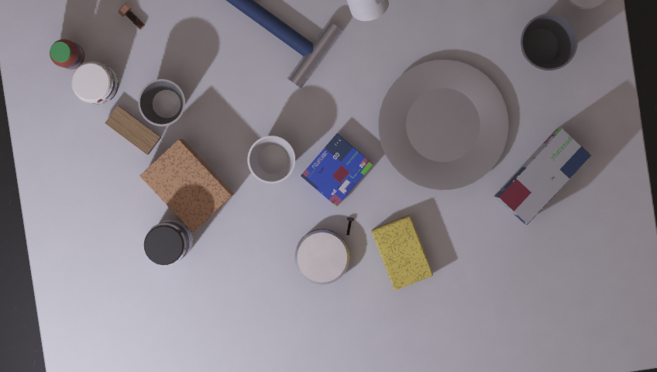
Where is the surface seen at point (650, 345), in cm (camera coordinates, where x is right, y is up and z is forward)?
(50.3, -24.9, 280.6)

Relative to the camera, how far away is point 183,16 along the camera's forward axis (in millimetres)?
2795

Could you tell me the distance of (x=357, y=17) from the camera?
8.428 ft

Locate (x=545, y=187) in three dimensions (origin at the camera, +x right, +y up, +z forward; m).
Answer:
(0.329, -0.002, 2.726)

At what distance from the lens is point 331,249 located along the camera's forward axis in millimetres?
2768

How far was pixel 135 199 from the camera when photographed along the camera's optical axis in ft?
9.192

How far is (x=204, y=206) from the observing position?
271.8 cm

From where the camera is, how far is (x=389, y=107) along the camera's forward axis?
2.785 m

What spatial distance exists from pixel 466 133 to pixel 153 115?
1.595ft

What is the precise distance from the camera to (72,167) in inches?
110.26

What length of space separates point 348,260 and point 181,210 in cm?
26.9

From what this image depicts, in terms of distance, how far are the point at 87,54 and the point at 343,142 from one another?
422mm

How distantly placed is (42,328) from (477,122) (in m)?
0.751

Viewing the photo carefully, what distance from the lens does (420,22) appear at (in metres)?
2.795
